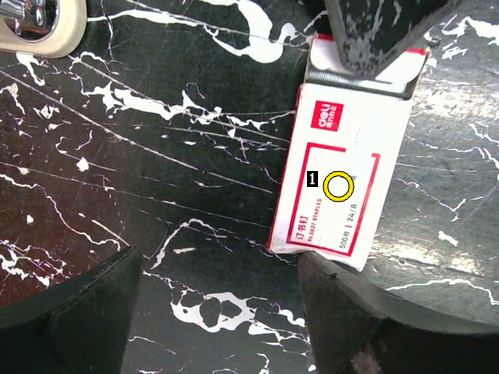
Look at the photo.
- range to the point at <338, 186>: 5 in
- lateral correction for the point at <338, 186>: right: 2 in
